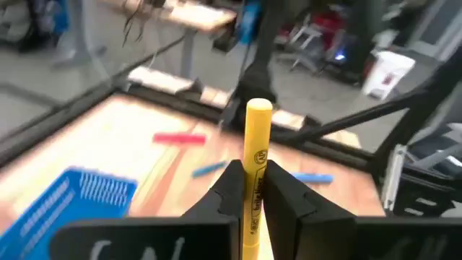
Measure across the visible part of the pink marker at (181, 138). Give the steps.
Physical span ≈ 12.2 cm
Edges: (153, 137), (206, 139)
Apparent span = √((206 - 153)² + (139 - 137)²) = 53 px
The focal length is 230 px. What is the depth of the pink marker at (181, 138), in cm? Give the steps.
Distance = focal length · physical span / apparent span = 230 · 12.2 / 53 = 52.9 cm
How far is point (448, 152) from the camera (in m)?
1.281
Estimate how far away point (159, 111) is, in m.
0.625
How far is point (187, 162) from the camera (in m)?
0.503
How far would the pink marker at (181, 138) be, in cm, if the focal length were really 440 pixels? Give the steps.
Distance = focal length · physical span / apparent span = 440 · 12.2 / 53 = 101.3 cm
